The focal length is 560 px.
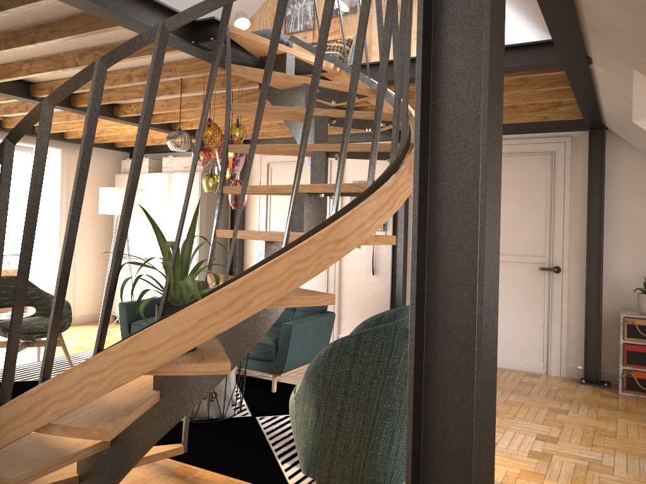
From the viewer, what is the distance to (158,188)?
7.17 metres

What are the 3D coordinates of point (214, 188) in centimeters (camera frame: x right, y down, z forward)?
(-82, -22, 422)

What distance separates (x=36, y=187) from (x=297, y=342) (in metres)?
2.88

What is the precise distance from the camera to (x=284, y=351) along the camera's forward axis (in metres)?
4.47

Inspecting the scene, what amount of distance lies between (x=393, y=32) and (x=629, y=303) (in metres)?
3.55

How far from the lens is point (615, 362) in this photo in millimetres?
5146

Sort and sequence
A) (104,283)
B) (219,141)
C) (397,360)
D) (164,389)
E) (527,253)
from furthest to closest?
1. (104,283)
2. (527,253)
3. (219,141)
4. (397,360)
5. (164,389)

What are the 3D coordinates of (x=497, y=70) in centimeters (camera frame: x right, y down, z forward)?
(33, -28, 106)

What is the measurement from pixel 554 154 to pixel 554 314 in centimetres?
155

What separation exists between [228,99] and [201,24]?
0.49 meters

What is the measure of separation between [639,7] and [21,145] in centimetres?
678

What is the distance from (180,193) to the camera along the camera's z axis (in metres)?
7.00

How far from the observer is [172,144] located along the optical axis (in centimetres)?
428

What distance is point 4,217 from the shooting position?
216 cm

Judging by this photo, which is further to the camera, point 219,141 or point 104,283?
point 104,283

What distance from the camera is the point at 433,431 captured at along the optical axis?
109cm

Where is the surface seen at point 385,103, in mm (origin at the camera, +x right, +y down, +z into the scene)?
(393, -718, 3499)

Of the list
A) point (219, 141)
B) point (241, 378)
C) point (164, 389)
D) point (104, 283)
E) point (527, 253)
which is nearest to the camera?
point (164, 389)

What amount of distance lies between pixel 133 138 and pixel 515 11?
501cm

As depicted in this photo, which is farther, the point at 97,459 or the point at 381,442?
the point at 381,442

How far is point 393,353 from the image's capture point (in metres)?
2.69

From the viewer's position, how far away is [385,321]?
3.47 meters
